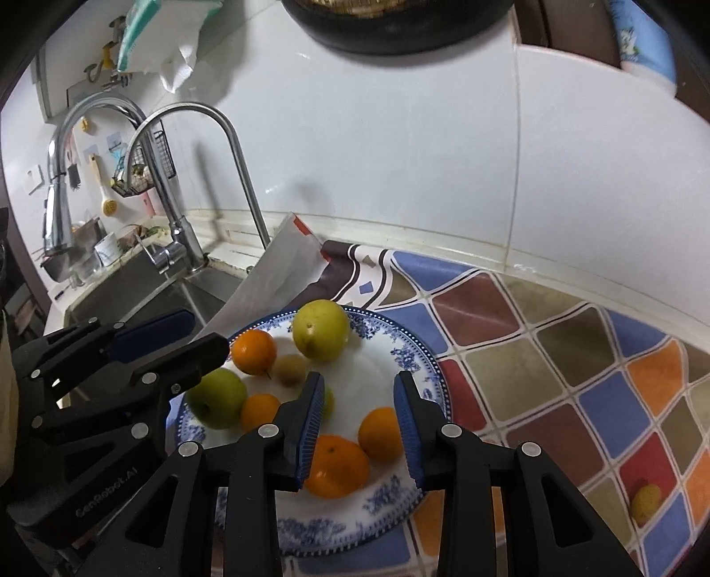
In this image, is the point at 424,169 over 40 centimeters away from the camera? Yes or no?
no

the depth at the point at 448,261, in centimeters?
24.9 centimeters

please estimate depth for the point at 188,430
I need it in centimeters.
17.5 centimeters

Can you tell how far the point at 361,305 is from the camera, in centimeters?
28.0 centimeters

